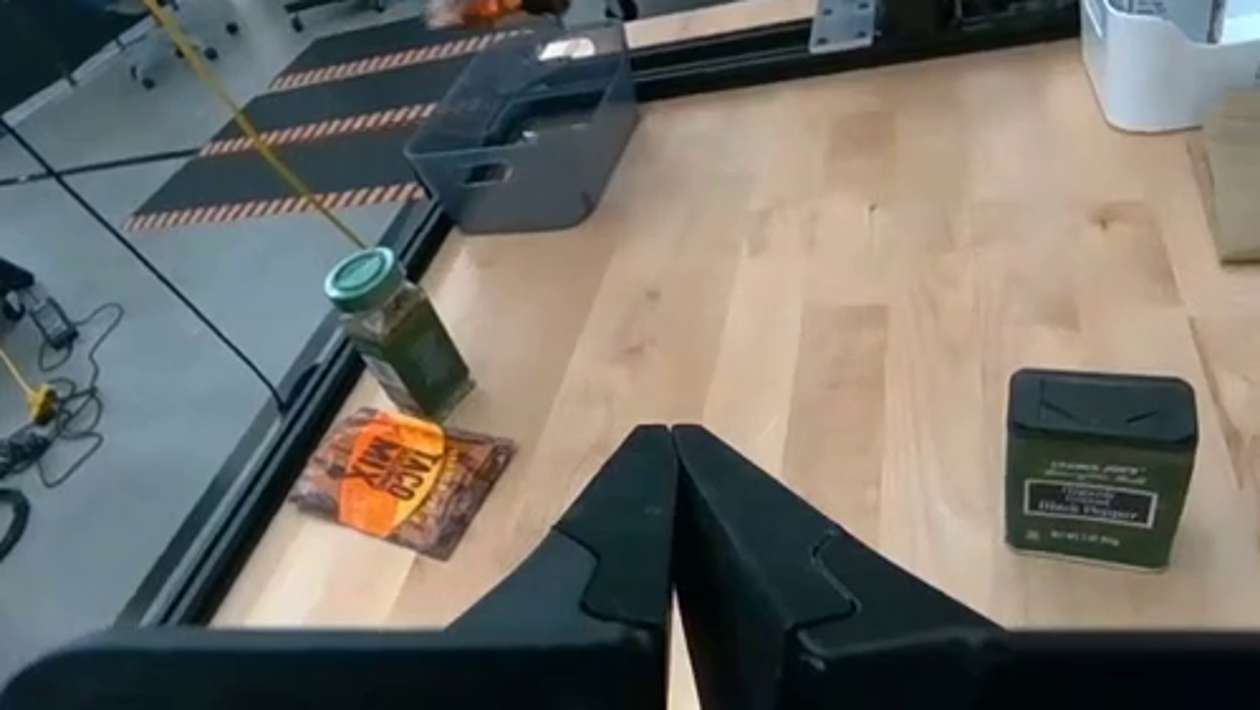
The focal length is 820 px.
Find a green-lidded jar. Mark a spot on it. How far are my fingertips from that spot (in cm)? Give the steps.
Where the fingertips would meet: at (663, 474), depth ≈ 11.0 cm
Green-lidded jar: at (397, 334), depth ≈ 47.5 cm
Forward = object depth − fingertip depth = 47.5 − 11.0 = 36.5 cm
Right of the fingertips ≈ -12.0 cm
Down from the fingertips ≈ -1.7 cm
Straight-line distance = √(forward² + right² + down²) = √(36.5² + (-12.0)² + (-1.7)²) = 38.5 cm
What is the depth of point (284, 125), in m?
3.541
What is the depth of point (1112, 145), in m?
0.508
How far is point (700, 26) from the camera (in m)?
0.819
